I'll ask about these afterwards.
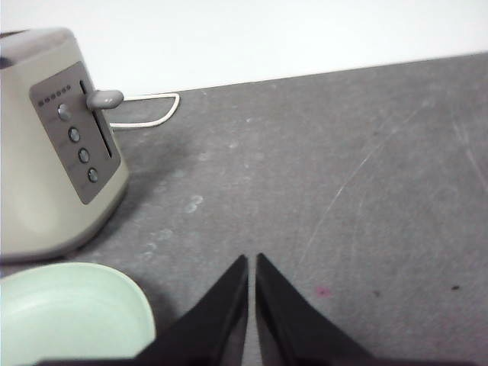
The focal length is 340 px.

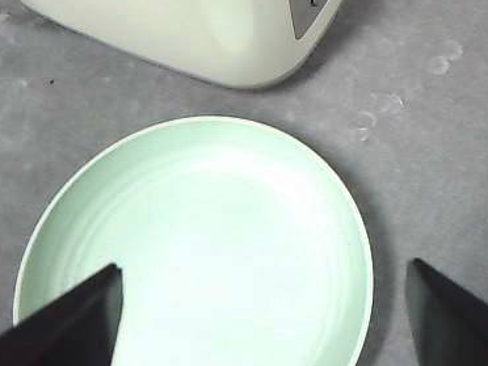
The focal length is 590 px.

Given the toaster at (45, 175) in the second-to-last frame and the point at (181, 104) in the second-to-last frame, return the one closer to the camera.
The toaster at (45, 175) in the second-to-last frame is the nearer one.
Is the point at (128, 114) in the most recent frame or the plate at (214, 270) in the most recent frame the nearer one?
The plate at (214, 270) in the most recent frame, by the look of it.
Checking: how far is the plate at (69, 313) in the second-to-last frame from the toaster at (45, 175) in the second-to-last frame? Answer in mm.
Estimated: 112mm.
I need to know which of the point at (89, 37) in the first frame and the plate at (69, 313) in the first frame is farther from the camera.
The point at (89, 37) in the first frame sits farther back.
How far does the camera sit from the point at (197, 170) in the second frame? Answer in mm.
It's roughly 384mm from the lens.
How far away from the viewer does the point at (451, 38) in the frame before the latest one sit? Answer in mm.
647mm.
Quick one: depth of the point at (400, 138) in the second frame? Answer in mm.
Maybe 373mm.
